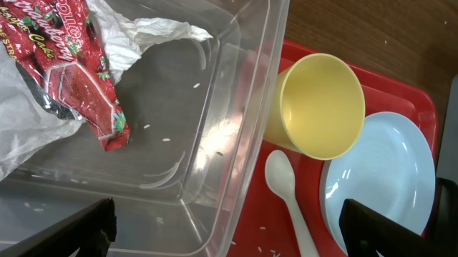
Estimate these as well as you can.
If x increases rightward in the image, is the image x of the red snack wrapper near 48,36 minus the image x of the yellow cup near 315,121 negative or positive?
negative
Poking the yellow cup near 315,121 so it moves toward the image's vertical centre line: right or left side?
right
